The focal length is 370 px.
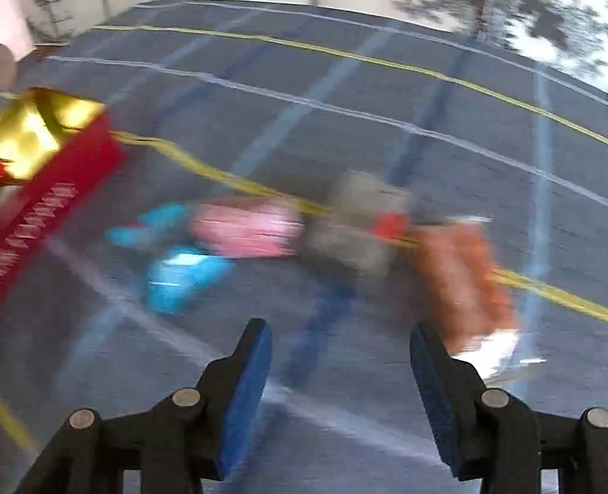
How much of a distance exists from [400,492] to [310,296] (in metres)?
0.110

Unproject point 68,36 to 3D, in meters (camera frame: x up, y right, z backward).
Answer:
(1.055, -1.259, -1.375)

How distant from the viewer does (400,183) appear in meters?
0.239

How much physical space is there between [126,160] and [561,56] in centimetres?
97.8

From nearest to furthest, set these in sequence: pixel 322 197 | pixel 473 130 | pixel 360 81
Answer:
pixel 322 197
pixel 473 130
pixel 360 81

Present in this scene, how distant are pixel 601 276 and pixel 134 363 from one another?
0.951 feet

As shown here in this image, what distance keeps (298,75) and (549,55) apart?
778mm

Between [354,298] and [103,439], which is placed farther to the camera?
[354,298]

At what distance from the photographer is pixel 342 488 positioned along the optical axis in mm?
135

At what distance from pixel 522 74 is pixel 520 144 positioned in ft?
0.532

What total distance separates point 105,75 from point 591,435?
0.522m

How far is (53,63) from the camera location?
0.448 m

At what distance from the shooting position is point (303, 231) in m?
0.189

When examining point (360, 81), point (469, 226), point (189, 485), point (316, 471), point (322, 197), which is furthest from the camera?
point (360, 81)

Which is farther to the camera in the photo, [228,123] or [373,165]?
[228,123]

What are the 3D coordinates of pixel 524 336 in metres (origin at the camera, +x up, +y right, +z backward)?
(-0.051, 0.118, -0.169)

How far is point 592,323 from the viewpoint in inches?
6.57

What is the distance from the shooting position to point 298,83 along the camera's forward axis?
0.324 meters

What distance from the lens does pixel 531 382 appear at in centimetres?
15.4

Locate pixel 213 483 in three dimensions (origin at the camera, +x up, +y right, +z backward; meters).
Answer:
(-0.107, -0.043, -0.137)

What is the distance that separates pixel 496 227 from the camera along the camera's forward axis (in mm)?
213

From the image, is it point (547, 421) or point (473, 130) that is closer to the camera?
point (547, 421)

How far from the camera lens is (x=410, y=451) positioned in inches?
5.60
